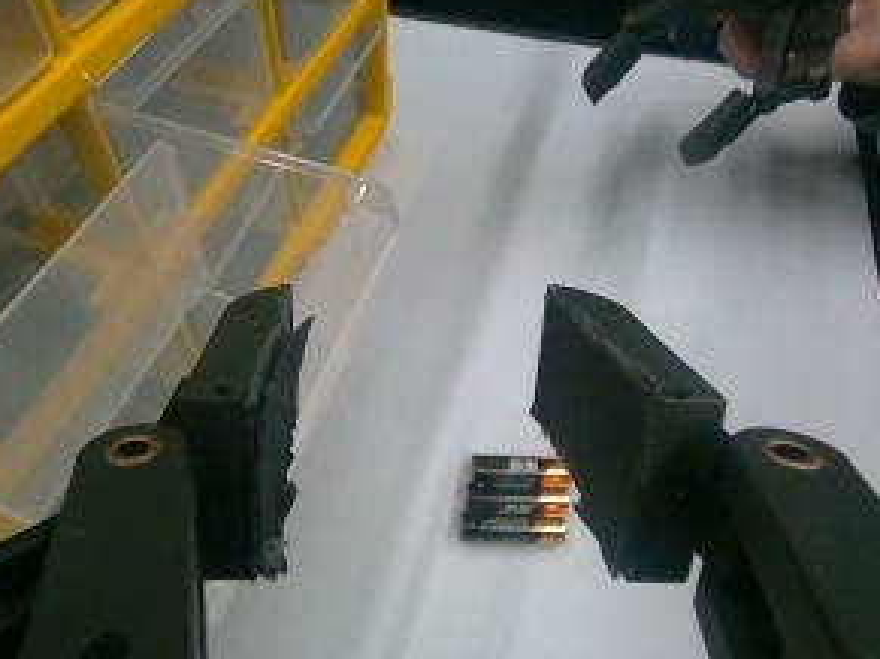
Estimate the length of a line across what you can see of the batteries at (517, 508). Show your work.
True size ≈ 3.9 cm
Edge pixels: (517, 457), (517, 539)
Apparent size = 539 - 457 = 82 px
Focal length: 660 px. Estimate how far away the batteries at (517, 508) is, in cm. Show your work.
Depth = focal length · true size / apparent size = 660 · 3.9 / 82 = 31.4 cm
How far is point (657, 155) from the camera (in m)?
0.486
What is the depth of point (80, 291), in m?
0.189
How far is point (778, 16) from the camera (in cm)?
33.2
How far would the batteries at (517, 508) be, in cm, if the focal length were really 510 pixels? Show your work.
Depth = focal length · true size / apparent size = 510 · 3.9 / 82 = 24.3 cm
